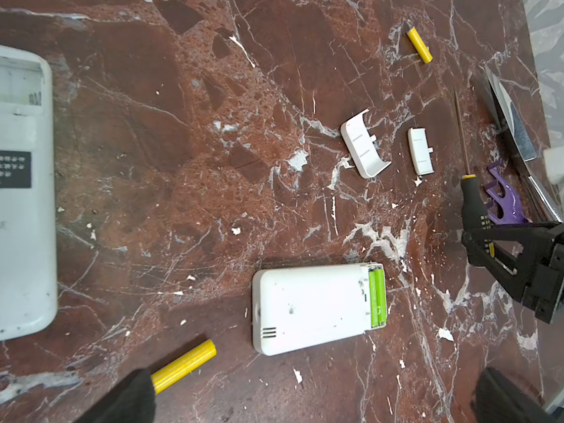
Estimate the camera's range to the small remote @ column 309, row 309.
9.7 inches
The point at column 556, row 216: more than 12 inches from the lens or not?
yes
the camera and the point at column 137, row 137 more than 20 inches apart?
no
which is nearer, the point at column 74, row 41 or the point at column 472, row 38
the point at column 74, row 41
